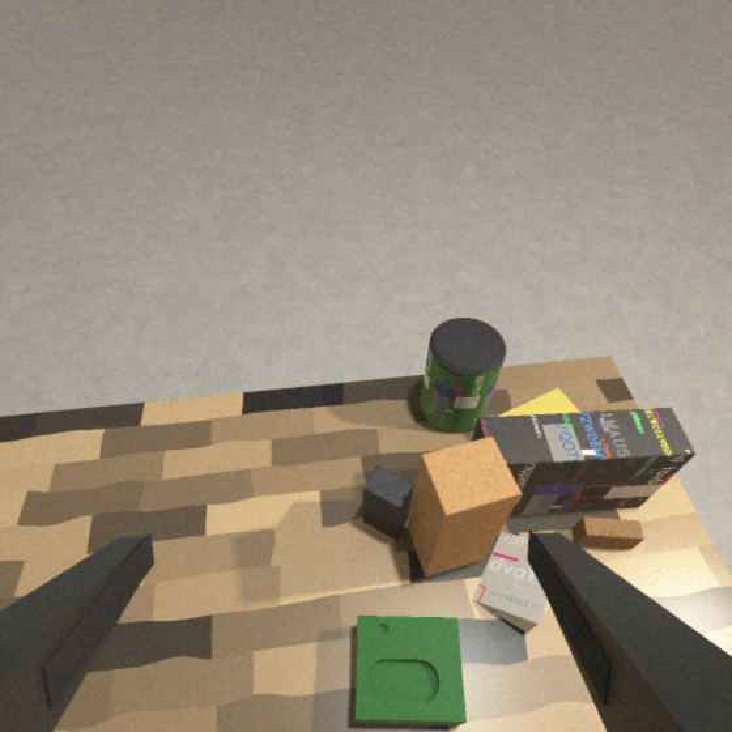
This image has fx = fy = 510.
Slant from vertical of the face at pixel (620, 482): 0 deg
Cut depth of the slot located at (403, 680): 0.6 centimetres
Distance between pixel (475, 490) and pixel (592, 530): 17.4 centimetres
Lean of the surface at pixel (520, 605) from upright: 56 deg
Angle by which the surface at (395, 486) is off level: 0 deg
